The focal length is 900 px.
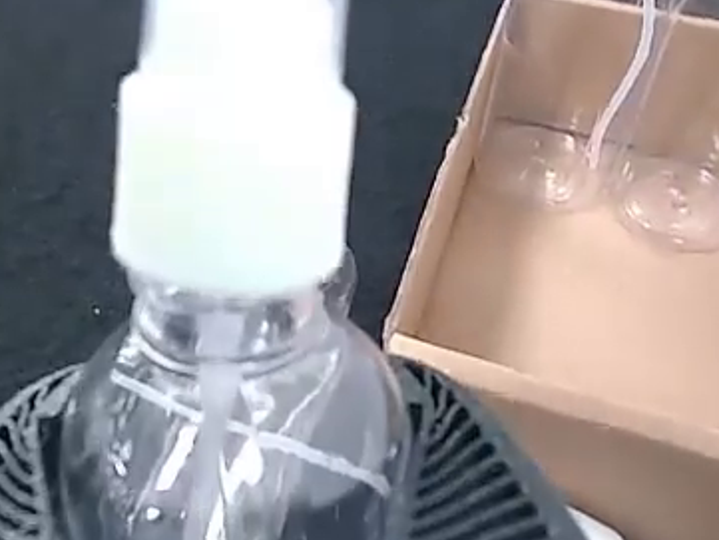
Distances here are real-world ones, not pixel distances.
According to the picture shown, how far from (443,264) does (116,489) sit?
181 millimetres

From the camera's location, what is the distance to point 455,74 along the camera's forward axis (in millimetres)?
339

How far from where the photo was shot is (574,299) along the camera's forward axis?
26.5 cm

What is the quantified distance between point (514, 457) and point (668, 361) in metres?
0.164

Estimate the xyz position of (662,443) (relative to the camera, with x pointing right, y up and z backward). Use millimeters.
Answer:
(60, -34, -189)

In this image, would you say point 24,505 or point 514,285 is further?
point 514,285

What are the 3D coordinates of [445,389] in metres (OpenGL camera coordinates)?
(0.011, -0.015, -0.116)

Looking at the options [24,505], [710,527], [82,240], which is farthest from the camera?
[82,240]

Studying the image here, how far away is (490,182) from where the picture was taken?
293 millimetres

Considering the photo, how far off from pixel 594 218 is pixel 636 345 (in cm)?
4.6

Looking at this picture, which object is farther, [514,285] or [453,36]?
[453,36]

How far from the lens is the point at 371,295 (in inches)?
10.83

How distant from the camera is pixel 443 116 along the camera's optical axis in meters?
0.325

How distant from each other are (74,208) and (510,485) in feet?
0.701

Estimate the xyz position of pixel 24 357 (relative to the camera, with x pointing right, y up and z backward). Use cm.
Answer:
(-9.2, -2.4, -24.4)

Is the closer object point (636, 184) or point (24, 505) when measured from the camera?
point (24, 505)

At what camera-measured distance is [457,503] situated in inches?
3.92

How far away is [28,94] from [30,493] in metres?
0.245

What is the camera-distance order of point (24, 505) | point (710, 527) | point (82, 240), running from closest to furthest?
point (24, 505) → point (710, 527) → point (82, 240)

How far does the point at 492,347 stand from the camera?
25.4cm

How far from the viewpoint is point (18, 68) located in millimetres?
320

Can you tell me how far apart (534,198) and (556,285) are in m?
0.033

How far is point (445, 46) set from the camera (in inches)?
13.72
